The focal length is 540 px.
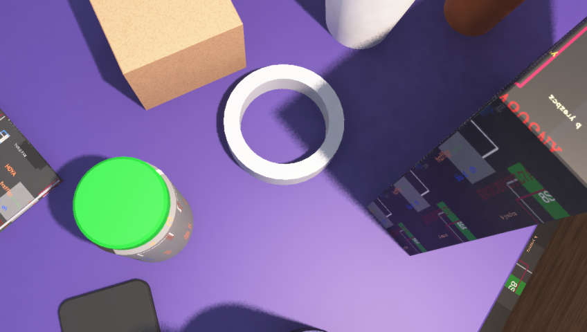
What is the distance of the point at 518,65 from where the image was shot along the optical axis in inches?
19.93

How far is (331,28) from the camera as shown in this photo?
0.49m

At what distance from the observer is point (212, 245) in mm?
453

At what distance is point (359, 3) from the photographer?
40.6 cm

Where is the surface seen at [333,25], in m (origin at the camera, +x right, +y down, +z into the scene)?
(0.035, -0.125, 0.480)

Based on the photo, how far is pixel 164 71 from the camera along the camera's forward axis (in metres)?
0.42

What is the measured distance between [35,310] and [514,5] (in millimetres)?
463

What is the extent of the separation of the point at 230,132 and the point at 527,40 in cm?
29.6

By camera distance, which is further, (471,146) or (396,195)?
(396,195)

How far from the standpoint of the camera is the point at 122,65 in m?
0.40

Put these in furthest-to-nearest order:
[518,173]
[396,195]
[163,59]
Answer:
1. [163,59]
2. [396,195]
3. [518,173]

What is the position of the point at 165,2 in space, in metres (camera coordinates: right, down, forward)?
(-0.097, -0.125, 0.411)

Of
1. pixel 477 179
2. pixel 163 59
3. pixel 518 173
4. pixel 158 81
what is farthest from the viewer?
pixel 158 81

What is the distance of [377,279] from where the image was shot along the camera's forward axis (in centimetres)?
45.4

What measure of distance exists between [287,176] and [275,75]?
0.09 meters

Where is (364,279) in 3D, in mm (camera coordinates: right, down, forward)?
(60, 95, 454)

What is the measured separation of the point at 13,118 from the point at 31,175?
5.9 centimetres

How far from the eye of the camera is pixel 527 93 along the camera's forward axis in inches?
8.05

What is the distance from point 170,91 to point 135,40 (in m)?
0.07

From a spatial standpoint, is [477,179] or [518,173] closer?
[518,173]

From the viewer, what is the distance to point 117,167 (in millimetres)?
345

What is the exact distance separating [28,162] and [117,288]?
131mm

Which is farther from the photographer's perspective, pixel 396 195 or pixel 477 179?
pixel 396 195
